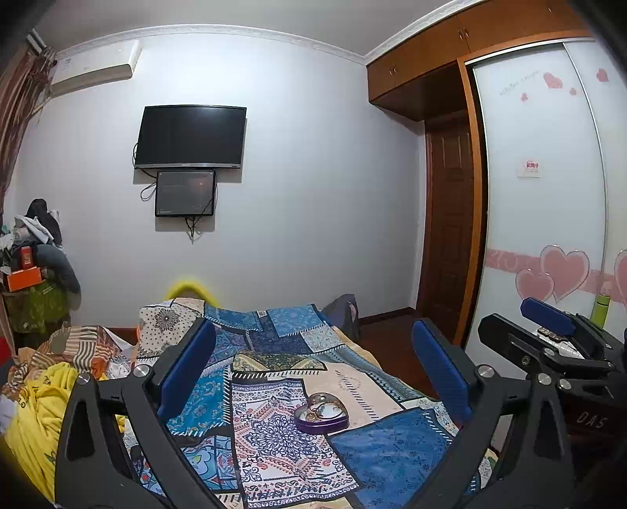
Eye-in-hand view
Prompt: How far is the wooden door located at (446, 235) from the patchwork bedspread located at (274, 443)?
Response: Approx. 2093 millimeters.

Prompt: Which one is more in the foreground, the purple heart-shaped jewelry box located at (321, 414) or the patchwork bedspread located at (274, 443)?
Response: The patchwork bedspread.

Prompt: How far off is the wooden door located at (446, 235) from whoever took this picture?
Response: Approx. 1918 millimeters.

Prompt: What's the depth of the surface at (478, 252) in this frame?
Response: Approx. 1051 millimeters.

Prompt: Which is closer: the TV located at (191, 137), the surface at (387, 446)?
Response: The surface at (387, 446).

Prompt: camera distance: the surface at (131, 331) less than the surface at (285, 62)? Yes or no?
Response: Yes.

Prompt: Could you work out the distance between the purple heart-shaped jewelry box located at (321, 414) and the surface at (285, 62)?
Response: Approx. 2144 millimeters.

